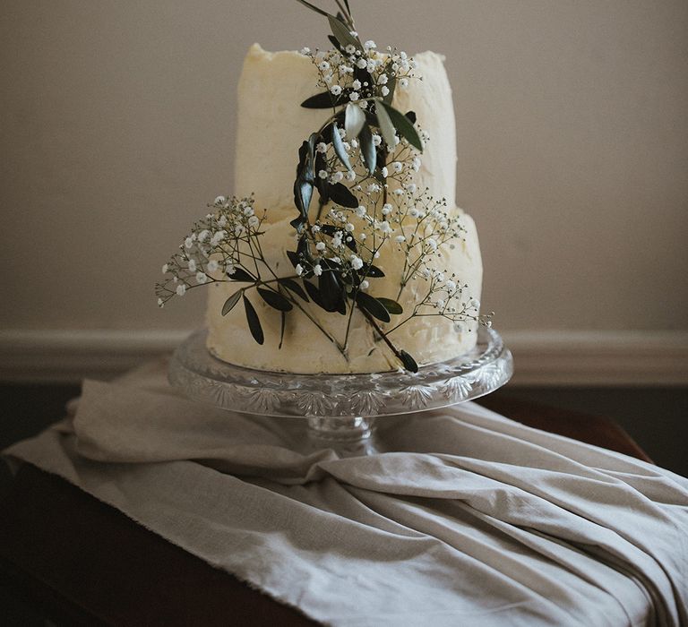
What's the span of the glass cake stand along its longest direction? Roughly 24.6 cm.
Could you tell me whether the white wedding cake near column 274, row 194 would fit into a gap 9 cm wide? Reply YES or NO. NO
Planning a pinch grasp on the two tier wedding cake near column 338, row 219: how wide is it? My estimate is 19.6 cm.
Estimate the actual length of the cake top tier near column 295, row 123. Probably 16.2 cm.
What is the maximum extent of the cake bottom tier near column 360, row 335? It comes to about 20.5 cm.
